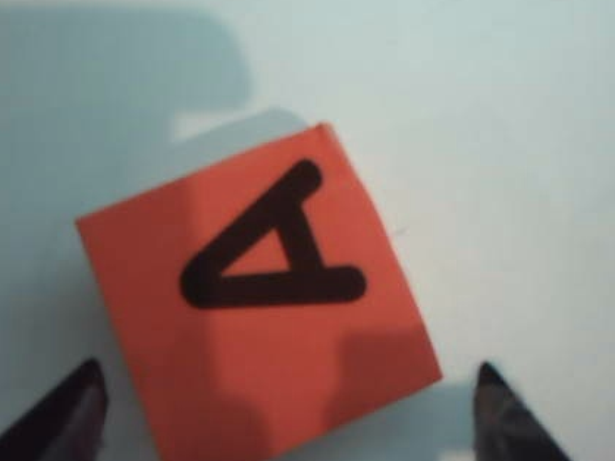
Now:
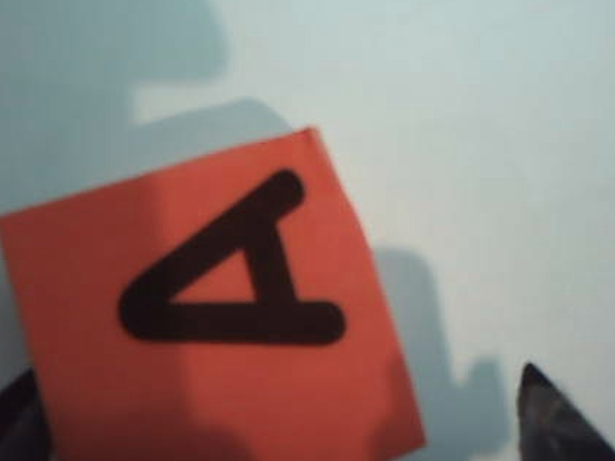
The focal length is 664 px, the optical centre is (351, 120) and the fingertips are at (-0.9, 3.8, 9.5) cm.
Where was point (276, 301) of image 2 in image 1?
[307, 268]
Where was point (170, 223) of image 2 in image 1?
[214, 212]
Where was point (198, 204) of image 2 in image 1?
[236, 195]
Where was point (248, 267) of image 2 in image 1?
[282, 243]
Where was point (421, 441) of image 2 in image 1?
[437, 374]
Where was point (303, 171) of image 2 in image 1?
[319, 159]
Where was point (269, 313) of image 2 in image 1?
[302, 279]
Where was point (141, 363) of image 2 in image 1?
[201, 326]
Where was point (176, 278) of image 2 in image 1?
[225, 256]
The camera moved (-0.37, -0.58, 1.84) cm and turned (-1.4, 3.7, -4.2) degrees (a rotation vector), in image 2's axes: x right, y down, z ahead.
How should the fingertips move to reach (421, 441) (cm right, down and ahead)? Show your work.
Match in image 1: (437, 374)
Lens distortion: small
With the camera's turn undone = (437, 374) rotated by (1.4, -3.7, 4.2) degrees = (375, 358)
Parallax in y = 358 - 441 = -83 px
Pixels from centre = 358 - 120 = 238 px
Depth = (focal length * move down - pixels from centre * move ahead) / parallax = (664 * (-0.58) - 238 * 1.84) / (-83) = (-385.12 - 437.92) / (-83) = -823.04 / (-83) = 9.9 cm
Right of the camera = (x - centre x) * depth / focal length = (421 - 351) * 9.9 / 664 = 1.0 cm
Down from the camera = (y - centre y) * depth / focal length = (441 - 120) * 9.9 / 664 = 4.8 cm
From the fingertips = (right, down, depth) - fingertips = (1.0, 4.8, 9.9) - (-0.9, 3.8, 9.5) = (1.9, 1.0, 0.4) cm
Is that point where the fingertips would close? yes
